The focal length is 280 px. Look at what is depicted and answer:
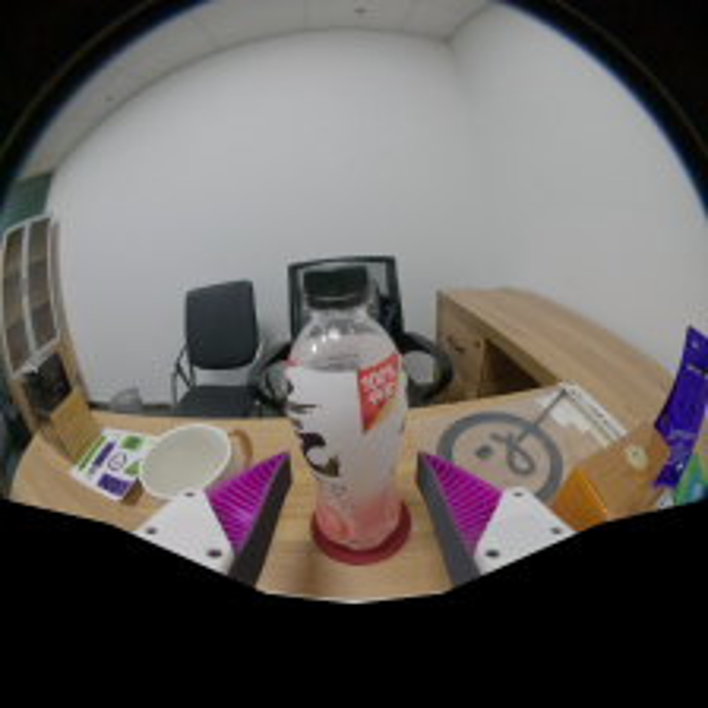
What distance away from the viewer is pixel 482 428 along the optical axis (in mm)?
315

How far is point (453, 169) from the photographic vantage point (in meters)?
1.167

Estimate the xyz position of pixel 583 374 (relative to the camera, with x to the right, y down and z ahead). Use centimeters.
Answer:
(44.1, 4.1, 39.2)

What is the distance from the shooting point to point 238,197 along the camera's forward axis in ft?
3.805

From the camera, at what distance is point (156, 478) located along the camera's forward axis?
0.173 metres

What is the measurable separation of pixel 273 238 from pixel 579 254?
1372 millimetres

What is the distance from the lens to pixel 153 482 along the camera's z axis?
0.541ft

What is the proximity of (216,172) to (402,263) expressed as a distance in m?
1.132

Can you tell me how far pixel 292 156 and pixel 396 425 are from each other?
56.82 inches

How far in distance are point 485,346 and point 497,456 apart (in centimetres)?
51.7

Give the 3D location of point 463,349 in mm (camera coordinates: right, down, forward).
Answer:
(363, -13, 878)

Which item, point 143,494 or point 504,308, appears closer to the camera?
point 143,494

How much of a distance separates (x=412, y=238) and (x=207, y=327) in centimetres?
109.2

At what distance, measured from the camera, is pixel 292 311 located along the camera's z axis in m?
0.995

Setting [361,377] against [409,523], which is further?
[409,523]

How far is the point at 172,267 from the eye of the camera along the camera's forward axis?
1.258m

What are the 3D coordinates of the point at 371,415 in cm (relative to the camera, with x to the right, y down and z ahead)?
(0.8, 2.9, 12.7)

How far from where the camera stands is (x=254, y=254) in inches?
50.80

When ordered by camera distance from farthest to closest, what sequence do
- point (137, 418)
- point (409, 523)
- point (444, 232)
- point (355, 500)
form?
point (444, 232)
point (137, 418)
point (409, 523)
point (355, 500)

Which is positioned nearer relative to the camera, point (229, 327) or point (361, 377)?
point (361, 377)

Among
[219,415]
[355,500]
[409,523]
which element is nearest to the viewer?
[355,500]

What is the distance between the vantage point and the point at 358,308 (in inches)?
4.96

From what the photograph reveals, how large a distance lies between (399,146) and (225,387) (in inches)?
58.00
